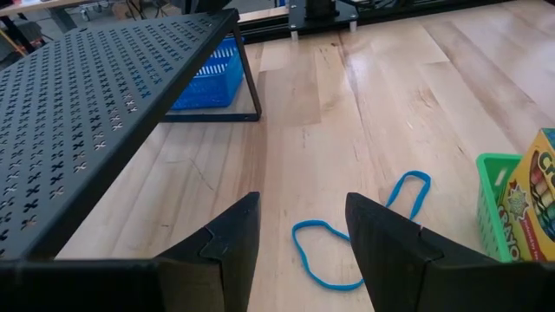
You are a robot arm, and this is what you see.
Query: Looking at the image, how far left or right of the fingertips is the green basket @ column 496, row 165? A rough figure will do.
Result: Estimate: 6 in to the right.
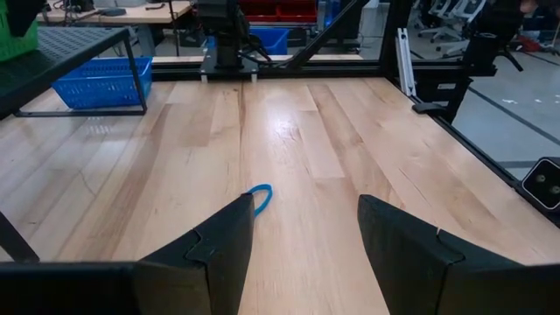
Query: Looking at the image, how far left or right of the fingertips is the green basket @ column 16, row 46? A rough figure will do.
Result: Estimate: 11 in to the left.
